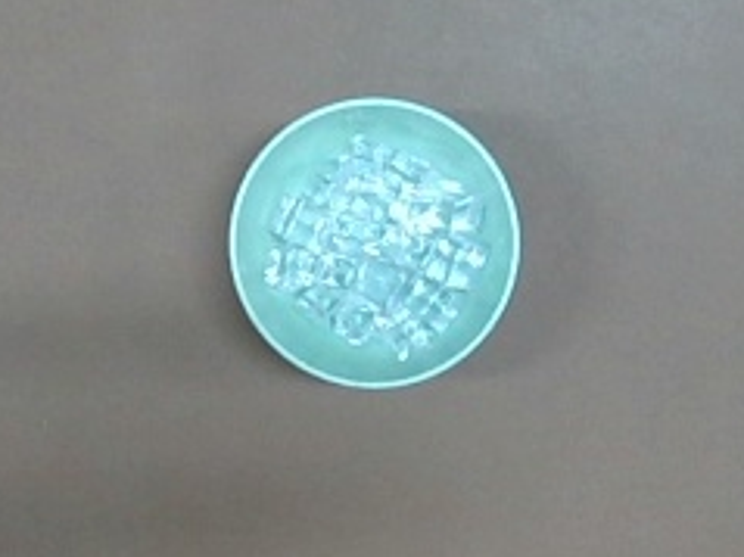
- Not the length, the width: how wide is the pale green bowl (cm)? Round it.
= 13
